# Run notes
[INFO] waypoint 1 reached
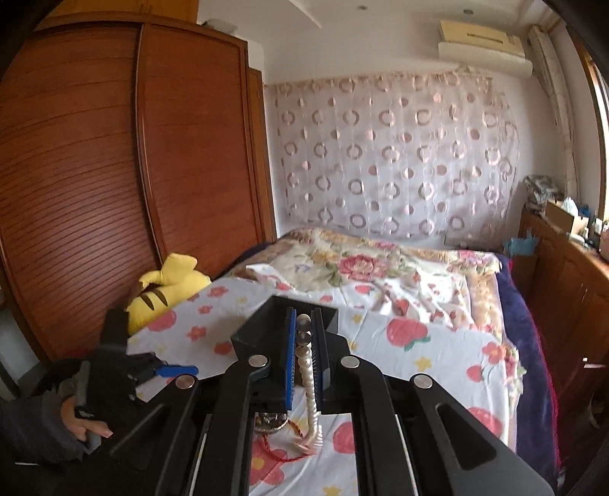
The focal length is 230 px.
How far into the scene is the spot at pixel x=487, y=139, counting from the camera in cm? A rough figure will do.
The depth is 130 centimeters.

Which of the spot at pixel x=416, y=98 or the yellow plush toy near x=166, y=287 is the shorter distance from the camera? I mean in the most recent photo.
the yellow plush toy near x=166, y=287

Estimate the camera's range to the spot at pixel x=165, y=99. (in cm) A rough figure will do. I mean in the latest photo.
The depth is 73 centimeters.

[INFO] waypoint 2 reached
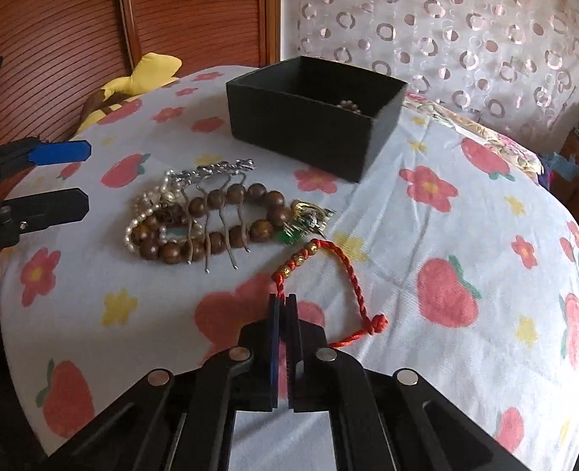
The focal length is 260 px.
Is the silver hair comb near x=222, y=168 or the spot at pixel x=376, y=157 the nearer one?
The silver hair comb near x=222, y=168 sits closer.

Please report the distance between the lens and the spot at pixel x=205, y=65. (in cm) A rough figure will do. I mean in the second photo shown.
It's about 88 centimeters away.

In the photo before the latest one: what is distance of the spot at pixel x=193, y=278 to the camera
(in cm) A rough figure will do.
82 centimeters, roughly.

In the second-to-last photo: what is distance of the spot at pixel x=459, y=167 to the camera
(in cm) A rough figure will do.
Around 153 centimeters.

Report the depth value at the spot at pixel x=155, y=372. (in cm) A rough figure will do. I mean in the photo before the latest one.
Close to 23 centimeters.

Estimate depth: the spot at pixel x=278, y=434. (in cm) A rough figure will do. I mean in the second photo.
9 centimeters, roughly.

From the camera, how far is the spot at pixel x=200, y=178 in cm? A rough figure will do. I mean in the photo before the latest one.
I'd say 104 centimeters.

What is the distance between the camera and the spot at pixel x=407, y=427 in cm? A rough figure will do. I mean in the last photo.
5 centimeters.

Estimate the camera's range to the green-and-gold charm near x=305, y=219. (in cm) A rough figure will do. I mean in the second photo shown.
The depth is 16 centimeters.

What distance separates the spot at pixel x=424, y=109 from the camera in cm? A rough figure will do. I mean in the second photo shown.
Its depth is about 96 centimeters.

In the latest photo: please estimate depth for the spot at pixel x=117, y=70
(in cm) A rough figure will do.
About 59 centimeters from the camera.

